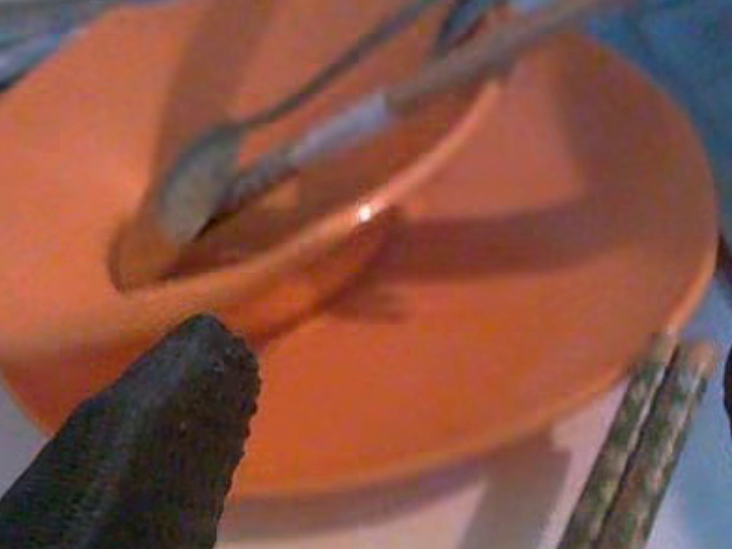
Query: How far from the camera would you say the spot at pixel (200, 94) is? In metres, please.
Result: Depth: 0.278 metres.
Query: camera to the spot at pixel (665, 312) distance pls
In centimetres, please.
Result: Roughly 16.1 centimetres from the viewpoint.
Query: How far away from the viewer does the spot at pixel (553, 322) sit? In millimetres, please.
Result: About 186 millimetres from the camera.
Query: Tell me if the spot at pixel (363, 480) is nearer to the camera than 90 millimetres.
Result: no
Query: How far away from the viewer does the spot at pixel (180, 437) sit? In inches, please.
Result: The camera is 3.1 inches from the spot at pixel (180, 437).
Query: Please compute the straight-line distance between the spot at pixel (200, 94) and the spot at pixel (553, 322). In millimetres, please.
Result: Approximately 160 millimetres.
